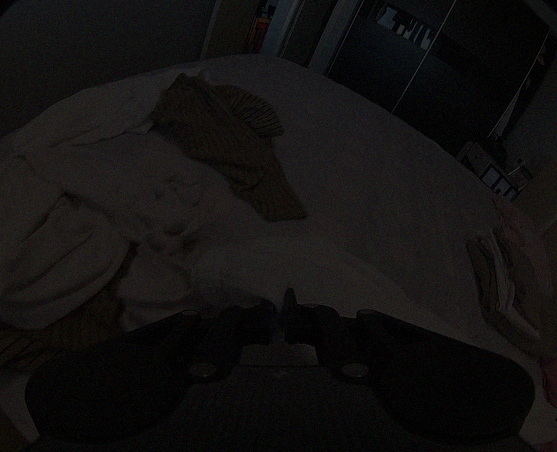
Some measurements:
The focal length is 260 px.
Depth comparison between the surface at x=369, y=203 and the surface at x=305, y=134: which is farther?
The surface at x=305, y=134
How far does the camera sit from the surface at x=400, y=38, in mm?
Around 1646 millimetres
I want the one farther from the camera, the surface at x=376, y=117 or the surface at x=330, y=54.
The surface at x=330, y=54
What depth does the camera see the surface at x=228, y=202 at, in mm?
Around 395 millimetres
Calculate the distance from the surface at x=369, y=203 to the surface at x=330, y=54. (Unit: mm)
Around 2129 millimetres
